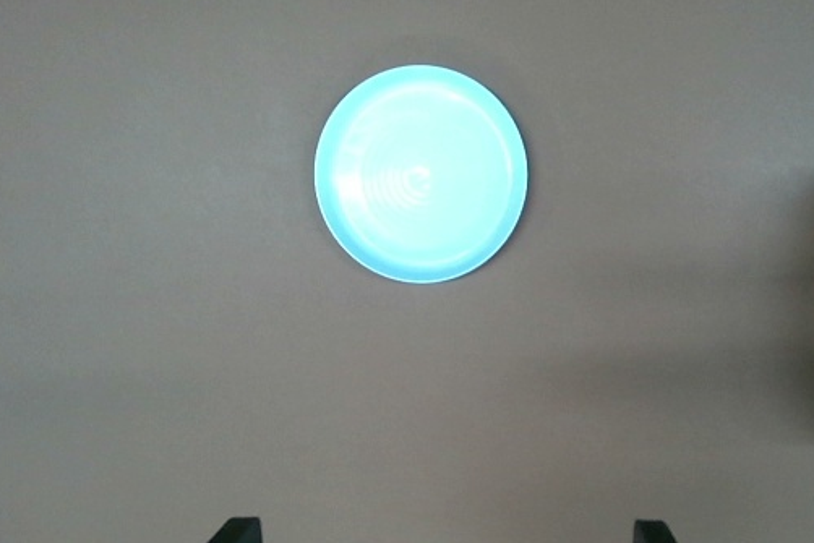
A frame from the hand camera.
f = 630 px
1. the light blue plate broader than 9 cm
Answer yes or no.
Yes
